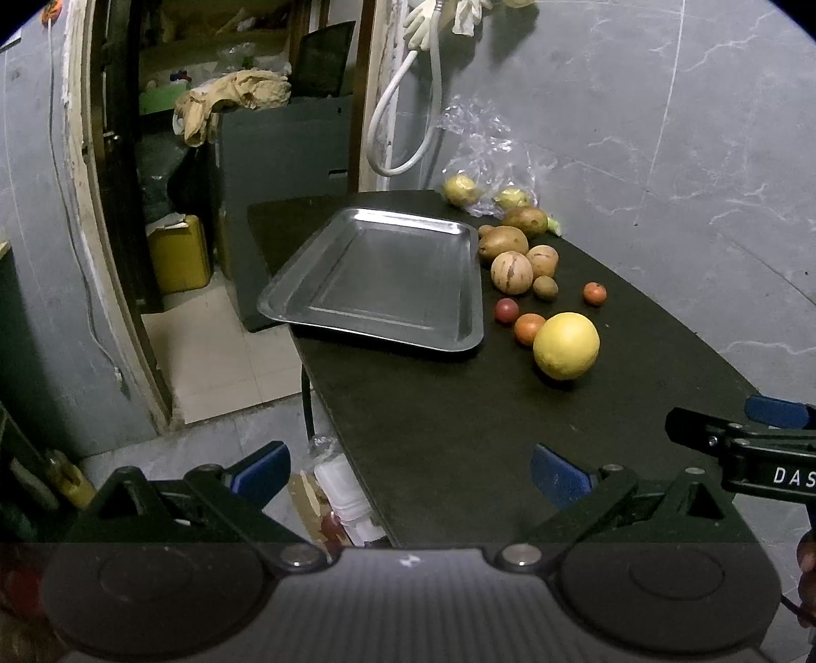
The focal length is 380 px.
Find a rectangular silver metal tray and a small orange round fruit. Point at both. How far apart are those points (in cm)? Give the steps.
Rectangular silver metal tray: at (378, 276), depth ~ 41.1 cm
Small orange round fruit: at (529, 328), depth ~ 32.9 cm
Offset in the image plane ~ 15.6 cm
Depth offset = 41.1 - 32.9 = 8.2 cm
Straight-line distance = sqrt(offset in the image plane**2 + depth offset**2) = sqrt(15.6**2 + 8.2**2) = 17.6 cm
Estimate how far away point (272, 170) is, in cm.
109.1
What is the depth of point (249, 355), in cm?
135.0
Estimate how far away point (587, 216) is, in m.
0.548
